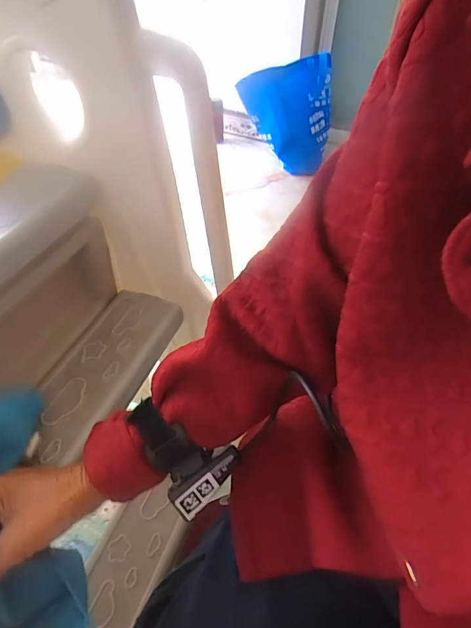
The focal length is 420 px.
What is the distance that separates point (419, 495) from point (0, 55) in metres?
0.525

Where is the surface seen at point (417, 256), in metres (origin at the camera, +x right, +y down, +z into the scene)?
(0.077, -0.024, 0.174)

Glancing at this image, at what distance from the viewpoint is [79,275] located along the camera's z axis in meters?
0.523

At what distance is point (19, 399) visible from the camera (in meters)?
0.416

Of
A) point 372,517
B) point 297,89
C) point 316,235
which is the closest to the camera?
point 316,235

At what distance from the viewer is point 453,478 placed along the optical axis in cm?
19.0

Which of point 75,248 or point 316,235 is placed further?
point 75,248

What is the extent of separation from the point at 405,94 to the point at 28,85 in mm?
431

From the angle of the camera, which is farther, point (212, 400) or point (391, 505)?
point (212, 400)

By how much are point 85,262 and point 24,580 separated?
1.101 ft

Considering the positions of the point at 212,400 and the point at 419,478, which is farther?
the point at 212,400

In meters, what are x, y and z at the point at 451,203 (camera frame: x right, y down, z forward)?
(0.085, -0.044, 0.163)

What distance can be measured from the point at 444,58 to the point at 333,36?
82.61 inches

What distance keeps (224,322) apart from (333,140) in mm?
1786

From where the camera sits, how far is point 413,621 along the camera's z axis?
26.4 centimetres

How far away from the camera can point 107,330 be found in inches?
21.32

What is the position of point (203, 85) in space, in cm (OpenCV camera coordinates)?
(-3.0, -21.4, 39.0)

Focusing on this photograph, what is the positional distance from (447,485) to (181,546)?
1.401 feet

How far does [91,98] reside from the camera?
0.422 metres

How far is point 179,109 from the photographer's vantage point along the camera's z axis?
42.5 cm

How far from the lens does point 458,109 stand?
0.494 ft

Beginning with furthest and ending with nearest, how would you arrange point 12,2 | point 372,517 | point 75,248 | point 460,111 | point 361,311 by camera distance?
point 75,248 > point 12,2 > point 372,517 > point 361,311 > point 460,111

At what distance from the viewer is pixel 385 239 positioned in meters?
0.174
